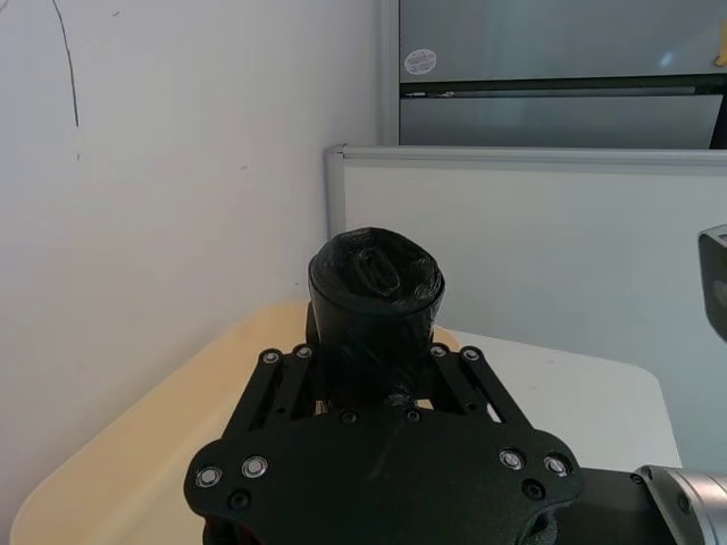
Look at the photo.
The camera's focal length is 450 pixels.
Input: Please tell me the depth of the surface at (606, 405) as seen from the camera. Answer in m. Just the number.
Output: 0.557
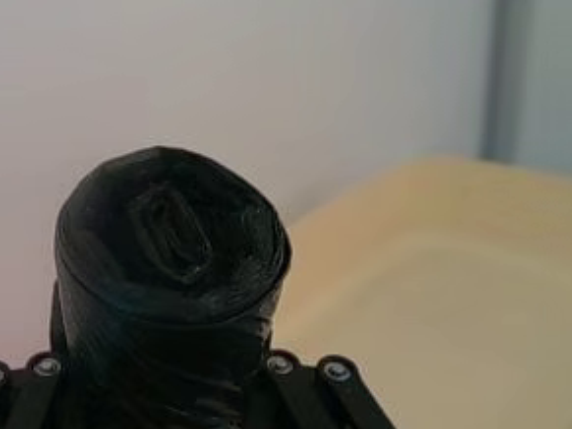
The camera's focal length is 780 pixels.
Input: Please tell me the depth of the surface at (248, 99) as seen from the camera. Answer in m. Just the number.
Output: 0.539
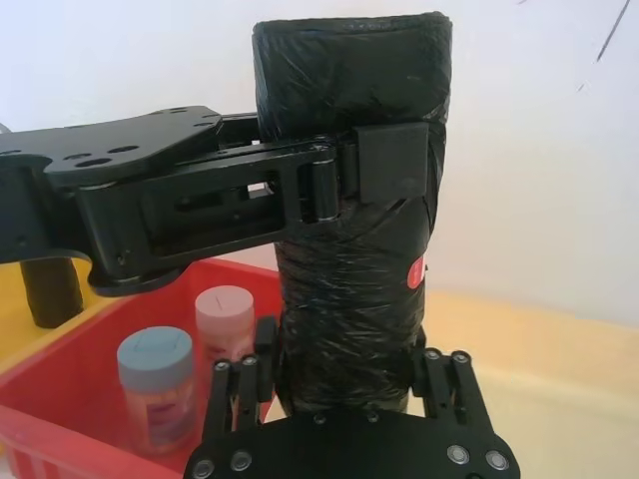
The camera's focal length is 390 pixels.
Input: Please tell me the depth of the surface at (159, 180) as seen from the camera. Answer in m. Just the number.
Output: 0.078
